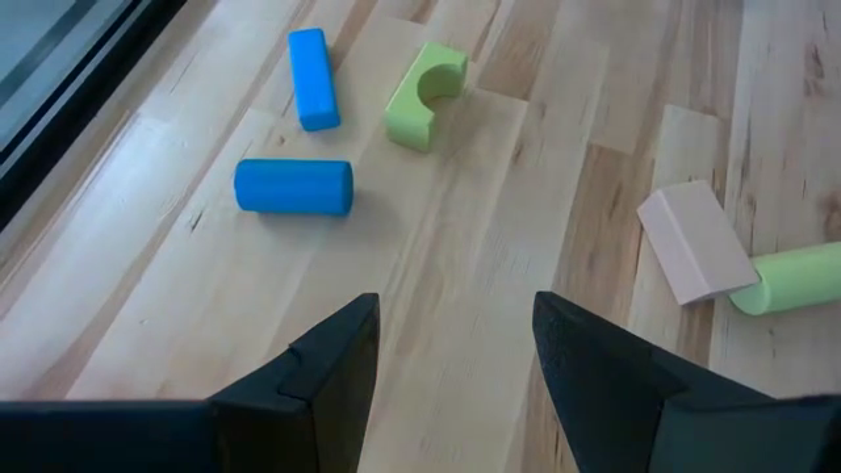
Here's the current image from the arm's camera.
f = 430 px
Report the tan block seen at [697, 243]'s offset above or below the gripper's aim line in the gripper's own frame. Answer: Down: 2.1 cm.
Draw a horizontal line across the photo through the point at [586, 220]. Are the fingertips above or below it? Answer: Below.
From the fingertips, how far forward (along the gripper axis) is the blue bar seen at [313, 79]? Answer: 20.2 cm.
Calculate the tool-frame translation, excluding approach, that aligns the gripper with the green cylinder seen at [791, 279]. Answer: Right: 17.6 cm and down: 3.6 cm.
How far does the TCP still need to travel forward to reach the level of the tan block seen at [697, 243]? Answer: 10.9 cm.
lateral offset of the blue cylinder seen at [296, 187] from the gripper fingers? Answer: Left: 8.1 cm.
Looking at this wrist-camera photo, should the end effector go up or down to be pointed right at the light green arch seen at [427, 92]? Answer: Up.
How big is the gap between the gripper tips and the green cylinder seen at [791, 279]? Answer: 20.4 cm.
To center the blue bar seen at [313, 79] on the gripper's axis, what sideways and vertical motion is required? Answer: Left: 8.3 cm and up: 6.0 cm.
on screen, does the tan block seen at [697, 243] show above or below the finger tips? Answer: Above.
